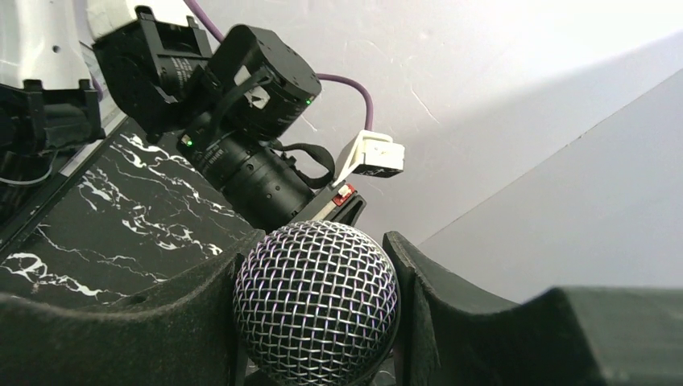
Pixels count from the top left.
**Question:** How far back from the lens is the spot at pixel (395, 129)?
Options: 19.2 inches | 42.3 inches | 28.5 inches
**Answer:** 28.5 inches

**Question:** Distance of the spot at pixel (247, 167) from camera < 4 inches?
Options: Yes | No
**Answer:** No

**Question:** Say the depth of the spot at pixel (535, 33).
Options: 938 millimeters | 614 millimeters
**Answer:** 614 millimeters

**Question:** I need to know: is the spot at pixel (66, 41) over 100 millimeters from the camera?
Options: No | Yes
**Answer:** Yes

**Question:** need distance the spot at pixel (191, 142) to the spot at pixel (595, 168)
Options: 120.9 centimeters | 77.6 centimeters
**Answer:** 77.6 centimeters

